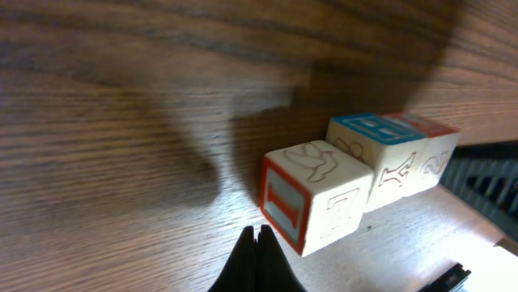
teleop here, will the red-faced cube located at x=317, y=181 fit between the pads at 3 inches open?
yes

